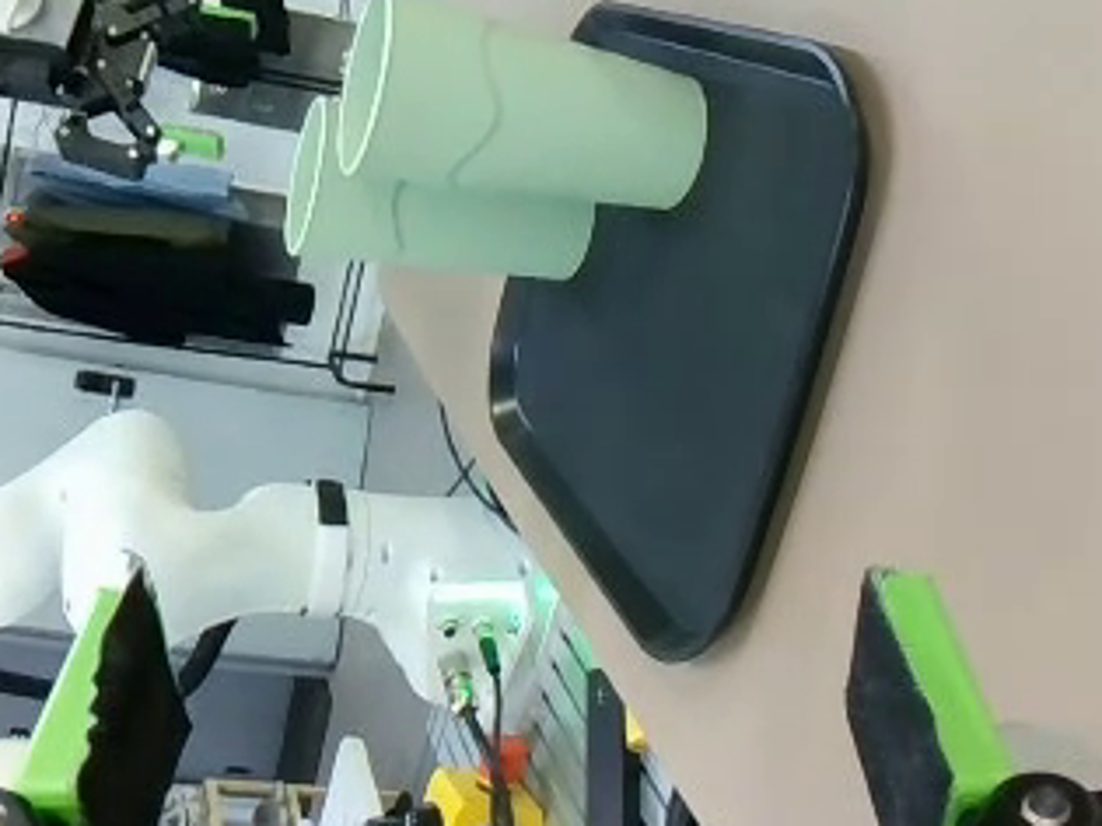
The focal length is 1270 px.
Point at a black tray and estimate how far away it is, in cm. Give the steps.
Position in the image: (655, 379)
Endpoints: (599, 579), (749, 28)
Apparent span = sqrt((749 - 599)^2 + (579 - 28)^2) = 571 px
Physical span ≈ 26.5 cm
Distance from the camera = focal length * physical span / apparent span = 1270 * 26.5 / 571 = 58.9 cm
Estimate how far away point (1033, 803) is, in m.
0.091
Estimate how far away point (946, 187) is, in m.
0.408
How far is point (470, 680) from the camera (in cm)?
101.6
